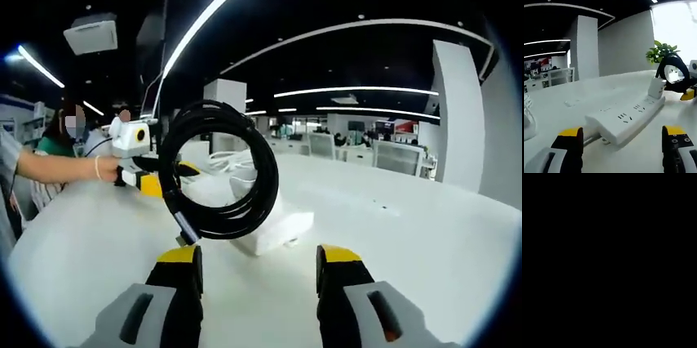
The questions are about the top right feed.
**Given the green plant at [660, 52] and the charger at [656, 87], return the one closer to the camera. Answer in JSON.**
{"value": "charger"}

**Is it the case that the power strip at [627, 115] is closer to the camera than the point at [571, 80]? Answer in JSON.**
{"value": true}

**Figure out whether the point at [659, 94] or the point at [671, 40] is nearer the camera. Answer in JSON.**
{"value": "point at [659, 94]"}

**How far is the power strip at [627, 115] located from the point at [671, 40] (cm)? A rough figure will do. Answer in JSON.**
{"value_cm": 245}

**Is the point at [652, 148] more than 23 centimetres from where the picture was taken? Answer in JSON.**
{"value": false}

